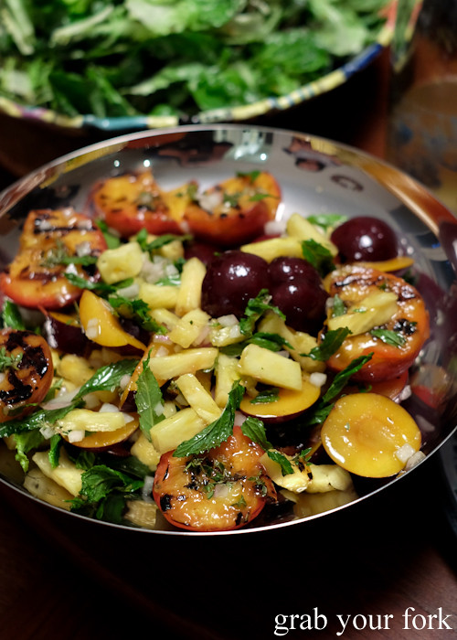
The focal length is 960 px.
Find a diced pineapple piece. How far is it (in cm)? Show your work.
Location: (366, 313)
Edge pixels: (330, 329), (397, 299)
Apparent size = sqrt((397 - 330)**2 + (329 - 299)**2) = 73 px
True size ~ 3.7 cm
Distance from the camera = focal length * true size / apparent size = 960 * 3.7 / 73 = 48.7 cm
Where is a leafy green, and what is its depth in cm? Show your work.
Location: (148, 400)
Edge pixels: (146, 358), (150, 440)
Apparent size = sqrt((150 - 146)**2 + (440 - 358)**2) = 82 px
True size ~ 3.9 cm
Distance from the camera = focal length * true size / apparent size = 960 * 3.9 / 82 = 45.7 cm
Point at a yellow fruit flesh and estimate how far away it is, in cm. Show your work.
Location: (370, 435)
Edge pixels: (324, 423), (419, 447)
Apparent size = sqrt((419 - 324)**2 + (447 - 423)**2) = 98 px
True size ~ 4.7 cm
Distance from the camera = focal length * true size / apparent size = 960 * 4.7 / 98 = 46.0 cm
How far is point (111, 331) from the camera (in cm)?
48.5
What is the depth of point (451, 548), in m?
0.467
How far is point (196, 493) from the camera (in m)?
0.429
